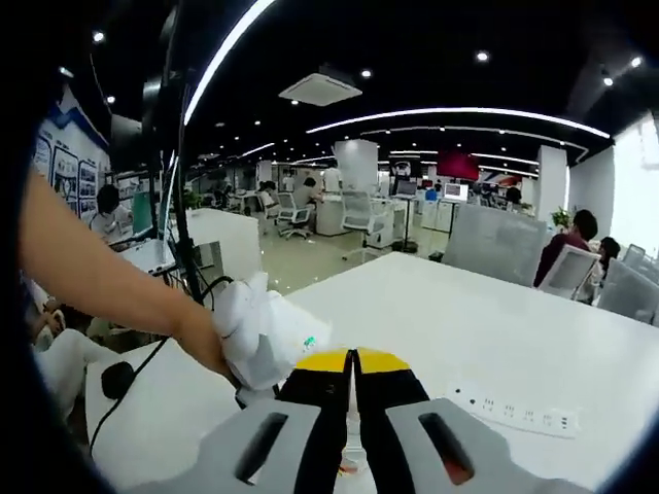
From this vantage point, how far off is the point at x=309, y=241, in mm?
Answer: About 3857 mm
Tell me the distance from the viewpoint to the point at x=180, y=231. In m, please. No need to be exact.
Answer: About 0.52 m
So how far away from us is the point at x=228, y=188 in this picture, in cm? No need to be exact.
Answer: About 482 cm
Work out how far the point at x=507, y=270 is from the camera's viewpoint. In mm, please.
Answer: About 737 mm
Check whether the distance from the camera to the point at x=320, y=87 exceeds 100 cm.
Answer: Yes
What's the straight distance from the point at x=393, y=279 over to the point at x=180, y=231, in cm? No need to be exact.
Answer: About 72 cm
